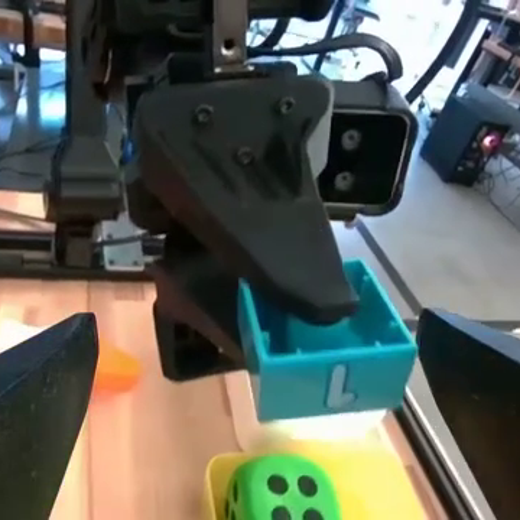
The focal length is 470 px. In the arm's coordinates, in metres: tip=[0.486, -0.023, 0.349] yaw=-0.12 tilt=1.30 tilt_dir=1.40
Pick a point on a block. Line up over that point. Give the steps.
Block: at (321, 354)
Going straight down, the gripper lands at: (268, 337)
Error right in the picture ≈ 0.008 m
Error up in the picture ≈ -0.013 m
Picture right, in the arm's axes = (cos(yaw), sin(yaw)) = (cos(-0.12), sin(-0.12)) = (0.993, -0.120)
Picture up, in the arm's axes = (-sin(yaw), cos(yaw)) = (0.120, 0.993)
Move = error right * picture right + error up * picture up = 0.008 * (0.993, -0.120) + (-0.013) * (0.120, 0.993) = (0.006, -0.014) m
New position = tip + move = (0.486, -0.023) + (0.006, -0.014) = (0.492, -0.037) m
Length of the move = sqrt(0.006^2 + (-0.014)^2) = 0.015 m
Lined up to begin with (within 0.02 m)? 0.015 < 0.02, so yes
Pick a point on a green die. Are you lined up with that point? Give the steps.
Green die: at (279, 490)
Going straight down, the gripper lands at: (268, 337)
Error right in the picture ≈ 0.087 m
Error up in the picture ≈ 0.109 m (measured parallel to the ground, though from here the point appears below the landing spot)
Picture right, in the arm's axes = (cos(yaw), sin(yaw)) = (cos(-0.12), sin(-0.12)) = (0.993, -0.120)
Picture up, in the arm's axes = (-sin(yaw), cos(yaw)) = (0.120, 0.993)
Move = error right * picture right + error up * picture up = 0.087 * (0.993, -0.120) + 0.109 * (0.120, 0.993) = (0.099, 0.098) m
New position = tip + move = (0.486, -0.023) + (0.099, 0.098) = (0.585, 0.075) m
Length of the move = sqrt(0.099^2 + 0.098^2) = 0.139 m
Lined up (within 0.02 m)? 0.139 >= 0.02, so no
